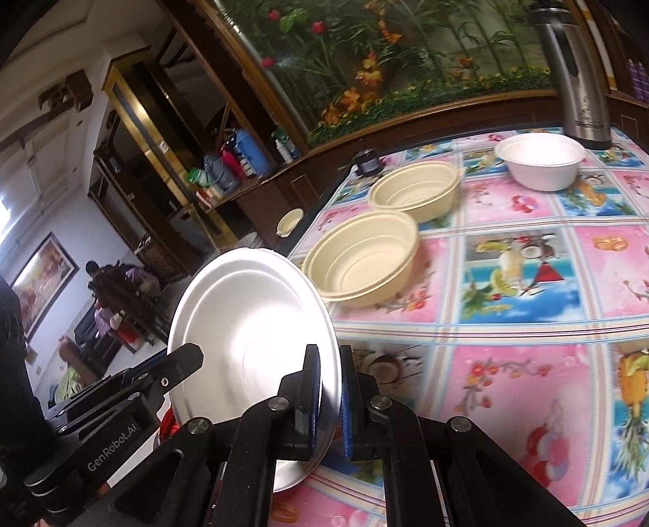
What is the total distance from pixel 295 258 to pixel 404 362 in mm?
292

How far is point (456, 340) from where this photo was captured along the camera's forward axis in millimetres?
195

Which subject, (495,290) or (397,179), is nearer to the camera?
(495,290)

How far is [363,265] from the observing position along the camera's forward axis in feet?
1.12

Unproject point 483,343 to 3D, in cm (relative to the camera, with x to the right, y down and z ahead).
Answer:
(13.1, 6.3, 17.9)

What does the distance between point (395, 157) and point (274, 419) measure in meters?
0.67

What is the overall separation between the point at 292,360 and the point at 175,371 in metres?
0.07

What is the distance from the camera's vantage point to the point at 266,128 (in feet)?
5.01

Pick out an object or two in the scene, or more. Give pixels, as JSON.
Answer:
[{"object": "steel flask", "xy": [578, 68]}]

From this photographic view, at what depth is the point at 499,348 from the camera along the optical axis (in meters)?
0.17

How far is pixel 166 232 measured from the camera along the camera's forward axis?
3.31m

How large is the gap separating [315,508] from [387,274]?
21.2 cm

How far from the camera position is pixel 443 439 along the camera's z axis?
61 millimetres

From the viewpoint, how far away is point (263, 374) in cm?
15.3

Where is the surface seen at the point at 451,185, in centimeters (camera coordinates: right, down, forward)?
(16.4, -10.4, 30.1)

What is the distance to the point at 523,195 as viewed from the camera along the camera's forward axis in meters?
0.28

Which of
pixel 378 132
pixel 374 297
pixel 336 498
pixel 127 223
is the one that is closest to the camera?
pixel 336 498

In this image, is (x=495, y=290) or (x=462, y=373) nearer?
(x=462, y=373)
